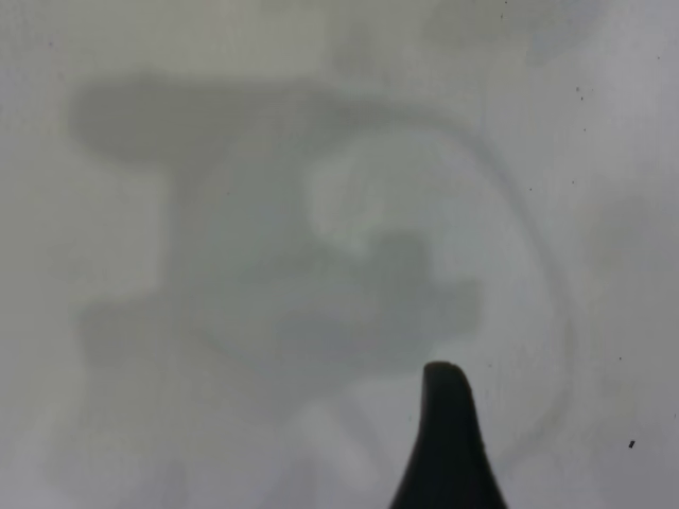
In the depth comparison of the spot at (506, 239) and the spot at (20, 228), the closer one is the spot at (20, 228).
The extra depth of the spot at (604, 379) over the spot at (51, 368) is 5.0 centimetres.
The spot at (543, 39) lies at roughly 25.3 centimetres from the camera.
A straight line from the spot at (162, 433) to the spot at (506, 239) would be 15.6 centimetres long.
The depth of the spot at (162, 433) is 25.1 centimetres.
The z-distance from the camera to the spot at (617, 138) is 26.8 centimetres.
